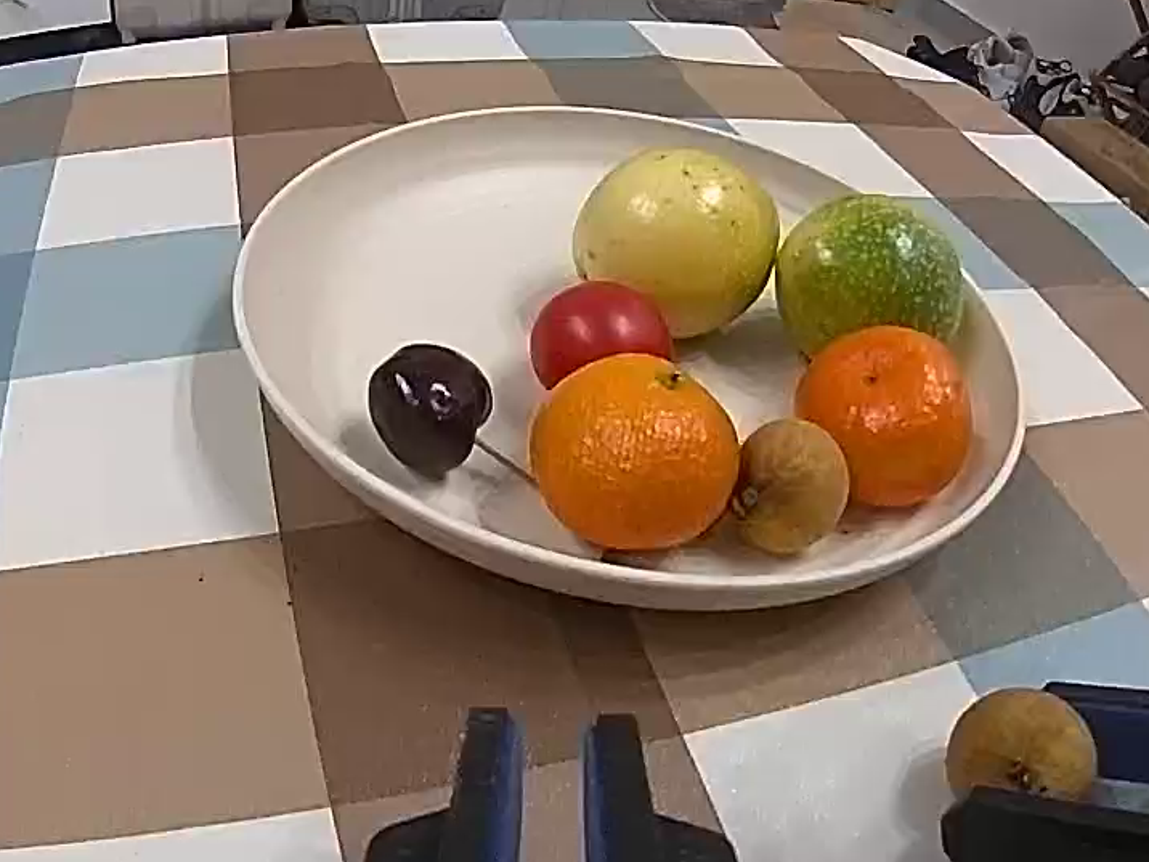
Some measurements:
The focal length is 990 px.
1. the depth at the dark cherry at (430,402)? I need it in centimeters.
22.5
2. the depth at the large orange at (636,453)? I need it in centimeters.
20.1
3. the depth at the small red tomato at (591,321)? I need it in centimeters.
24.2
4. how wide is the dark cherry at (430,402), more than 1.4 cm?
Yes
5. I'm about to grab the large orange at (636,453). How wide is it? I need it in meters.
0.043
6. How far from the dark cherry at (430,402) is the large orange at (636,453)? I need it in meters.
0.052
